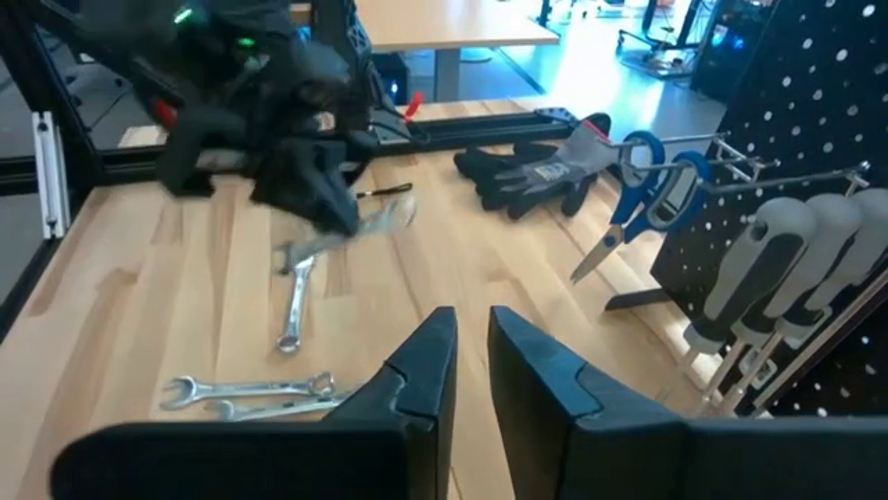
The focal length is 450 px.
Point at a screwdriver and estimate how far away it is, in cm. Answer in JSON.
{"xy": [759, 257], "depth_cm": 22.4}
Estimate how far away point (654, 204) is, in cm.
35.5
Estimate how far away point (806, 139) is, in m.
0.307
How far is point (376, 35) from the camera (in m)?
1.697
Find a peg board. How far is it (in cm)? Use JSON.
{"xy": [802, 120], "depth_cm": 30.7}
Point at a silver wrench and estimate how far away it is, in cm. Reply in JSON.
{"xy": [196, 390], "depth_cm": 37.2}
